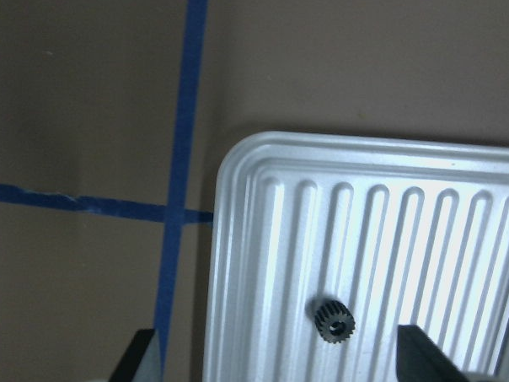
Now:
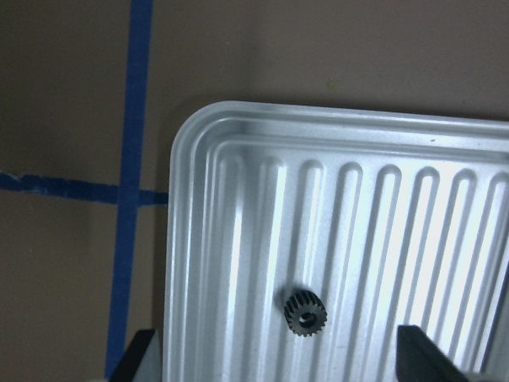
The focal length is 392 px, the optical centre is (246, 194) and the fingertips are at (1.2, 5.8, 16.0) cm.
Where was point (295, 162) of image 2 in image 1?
[328, 184]
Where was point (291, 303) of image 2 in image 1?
[321, 313]
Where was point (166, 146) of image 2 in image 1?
[210, 170]
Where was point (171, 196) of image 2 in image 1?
[216, 214]
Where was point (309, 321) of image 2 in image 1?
[339, 329]
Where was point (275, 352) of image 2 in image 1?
[305, 358]
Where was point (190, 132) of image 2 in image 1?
[234, 158]
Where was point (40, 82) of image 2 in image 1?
[99, 112]
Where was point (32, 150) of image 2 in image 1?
[88, 174]
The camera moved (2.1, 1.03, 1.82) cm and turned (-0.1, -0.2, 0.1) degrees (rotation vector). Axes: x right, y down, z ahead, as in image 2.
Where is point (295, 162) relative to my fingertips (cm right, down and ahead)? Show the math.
In image 1: (328, 184)
Lens distortion: small
Without the rotation = (328, 184) rotated by (0.1, 0.2, -0.1) degrees = (329, 183)
Shift in x = 329 - 295 = 34 px
Pixels from centre = 329 - 246 = 83 px
Depth = (focal length * move right - pixels from centre * move ahead) / shift = (392 * 2.1 - 83 * 1.82) / 34 = (823.2 - 151.06) / 34 = 672.14 / 34 = 19.8 cm
Right of the camera = (x - centre x) * depth / focal length = (295 - 246) * 19.8 / 392 = 2.5 cm
Down from the camera = (y - centre y) * depth / focal length = (162 - 194) * 19.8 / 392 = -1.6 cm
Offset = (right, down, depth) - fingertips = (2.5, -1.6, 19.8) - (1.2, 5.8, 16.0) = (1.3, -7.4, 3.8) cm
If I closed now, would that point be between the fingertips? no
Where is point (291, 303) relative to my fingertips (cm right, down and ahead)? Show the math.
In image 1: (321, 313)
Lens distortion: small
Without the rotation = (321, 313) rotated by (0.1, 0.2, -0.1) degrees = (323, 312)
Shift in x = 323 - 291 = 32 px
Pixels from centre = 323 - 246 = 77 px
Depth = (focal length * move right - pixels from centre * move ahead) / shift = (392 * 2.1 - 77 * 1.82) / 32 = (823.2 - 140.14) / 32 = 683.06 / 32 = 21.3 cm
Right of the camera = (x - centre x) * depth / focal length = (291 - 246) * 21.3 / 392 = 2.4 cm
Down from the camera = (y - centre y) * depth / focal length = (303 - 194) * 21.3 / 392 = 5.9 cm
Offset = (right, down, depth) - fingertips = (2.4, 5.9, 21.3) - (1.2, 5.8, 16.0) = (1.2, 0.1, 5.3) cm
If I closed now, would that point be between the fingertips? no
